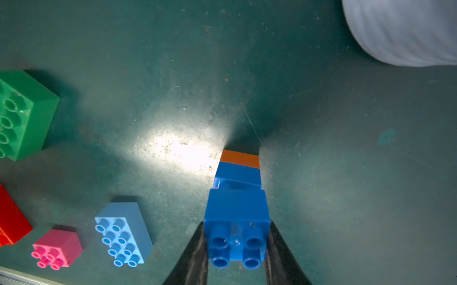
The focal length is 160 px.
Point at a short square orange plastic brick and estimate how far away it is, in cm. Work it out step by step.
Location: (240, 159)
Endpoints: (221, 155), (259, 162)
Span in pixels = sqrt((259 - 221)^2 + (162 - 155)^2) = 39 px
True span: about 3.2 cm
Depth = focal length * true span / span in pixels = 160 * 3.2 / 39 = 13.1 cm
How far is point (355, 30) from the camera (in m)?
0.099
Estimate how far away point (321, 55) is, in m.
0.112
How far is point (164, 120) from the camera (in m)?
0.139
